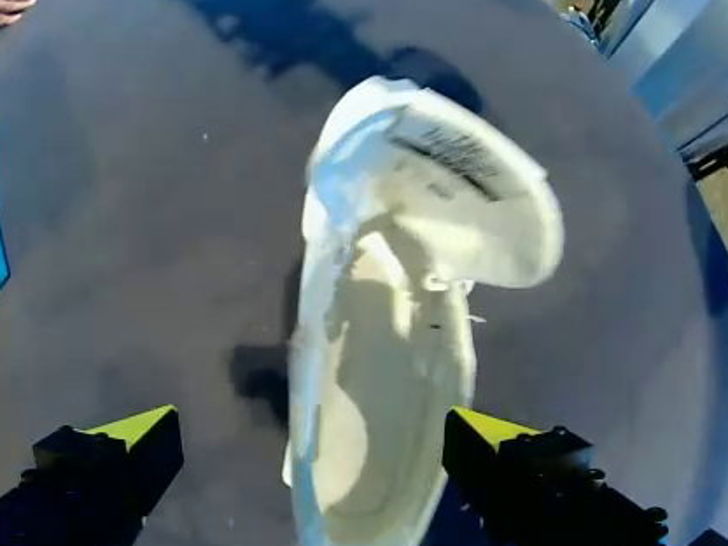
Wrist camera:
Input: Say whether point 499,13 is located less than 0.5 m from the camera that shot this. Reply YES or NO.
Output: YES
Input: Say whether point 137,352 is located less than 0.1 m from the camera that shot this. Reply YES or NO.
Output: NO
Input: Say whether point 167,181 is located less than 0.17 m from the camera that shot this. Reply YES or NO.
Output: NO
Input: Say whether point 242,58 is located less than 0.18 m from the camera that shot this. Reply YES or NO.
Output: NO
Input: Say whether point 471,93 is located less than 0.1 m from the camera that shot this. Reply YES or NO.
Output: NO
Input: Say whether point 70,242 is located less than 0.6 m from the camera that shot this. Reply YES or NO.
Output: YES
